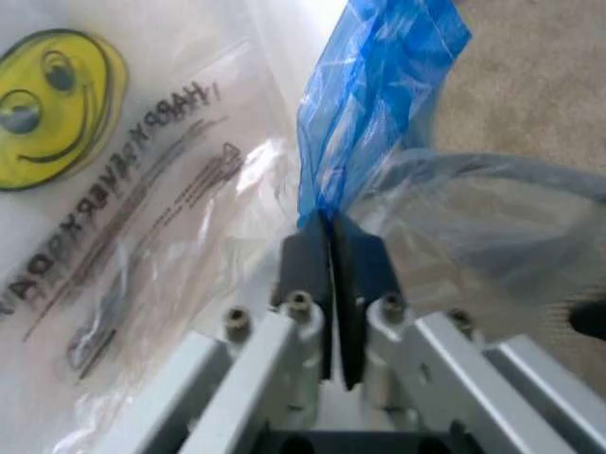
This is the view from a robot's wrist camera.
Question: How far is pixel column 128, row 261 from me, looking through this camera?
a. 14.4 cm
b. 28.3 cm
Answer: b.

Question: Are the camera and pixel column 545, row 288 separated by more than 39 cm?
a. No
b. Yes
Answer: a.

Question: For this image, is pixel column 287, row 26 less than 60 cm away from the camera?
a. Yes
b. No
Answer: a.

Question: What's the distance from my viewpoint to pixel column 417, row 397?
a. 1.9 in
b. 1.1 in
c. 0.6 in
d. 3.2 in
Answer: d.

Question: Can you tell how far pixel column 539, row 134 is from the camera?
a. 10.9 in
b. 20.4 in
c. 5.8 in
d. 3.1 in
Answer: b.

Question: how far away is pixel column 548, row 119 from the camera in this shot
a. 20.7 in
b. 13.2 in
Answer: a.

